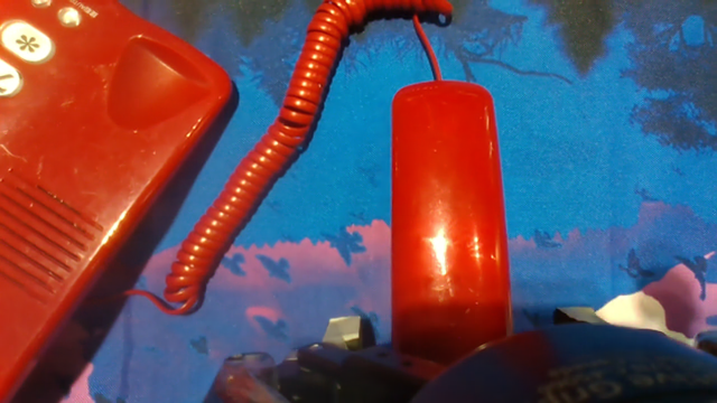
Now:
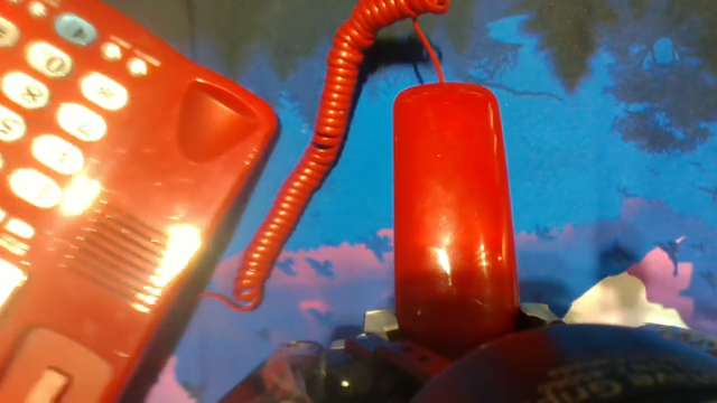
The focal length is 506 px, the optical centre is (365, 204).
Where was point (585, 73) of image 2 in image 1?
[600, 52]
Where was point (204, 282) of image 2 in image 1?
[132, 278]
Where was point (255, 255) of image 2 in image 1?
[196, 248]
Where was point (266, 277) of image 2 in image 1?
[208, 275]
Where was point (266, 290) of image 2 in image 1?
[207, 291]
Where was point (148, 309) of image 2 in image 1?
[50, 302]
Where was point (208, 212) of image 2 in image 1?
[137, 189]
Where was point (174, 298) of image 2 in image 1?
[85, 290]
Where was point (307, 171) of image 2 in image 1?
[269, 152]
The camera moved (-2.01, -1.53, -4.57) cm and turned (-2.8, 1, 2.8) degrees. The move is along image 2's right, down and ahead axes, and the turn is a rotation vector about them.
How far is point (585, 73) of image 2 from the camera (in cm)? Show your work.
In image 1: (600, 52)
Lens distortion: small
Without the rotation = (600, 52) rotated by (2.8, -1, -2.8) degrees = (585, 15)
Shift in y = 15 − 73 = -58 px
Pixels from centre = 15 − 204 = -189 px
Depth = (focal length × move down − pixels from centre × move ahead) / shift = (506 × (-1.53) − (-189) × (-4.57)) / (-58) = (-774.18 − 863.73) / (-58) = -1637.91 / (-58) = 28.2 cm
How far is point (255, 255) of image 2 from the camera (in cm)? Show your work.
In image 1: (196, 248)
Lens distortion: small
Without the rotation = (196, 248) rotated by (2.8, -1, -2.8) degrees = (188, 232)
Shift in x = 188 − 255 = -67 px
Pixels from centre = 188 − 365 = -177 px
Depth = (focal length × move right − pixels from centre × move ahead) / shift = (506 × (-2.01) − (-177) × (-4.57)) / (-67) = (-1017.06 − 808.89) / (-67) = -1825.95 / (-67) = 27.3 cm
